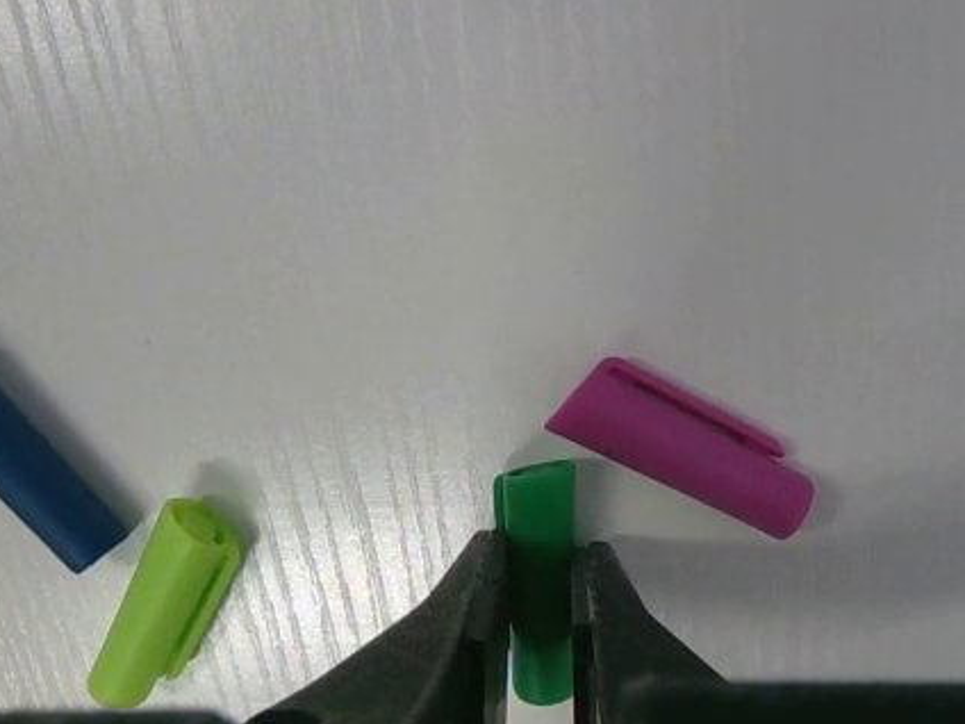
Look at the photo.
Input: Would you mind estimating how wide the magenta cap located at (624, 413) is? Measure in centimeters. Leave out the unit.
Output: 1.4
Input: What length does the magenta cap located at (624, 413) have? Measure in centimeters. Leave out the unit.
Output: 4.0
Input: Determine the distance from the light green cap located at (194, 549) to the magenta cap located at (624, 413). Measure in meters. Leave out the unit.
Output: 0.075
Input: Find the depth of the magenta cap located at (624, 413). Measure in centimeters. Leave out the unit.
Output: 13.5
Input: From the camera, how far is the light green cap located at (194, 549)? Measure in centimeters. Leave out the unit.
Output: 14.7
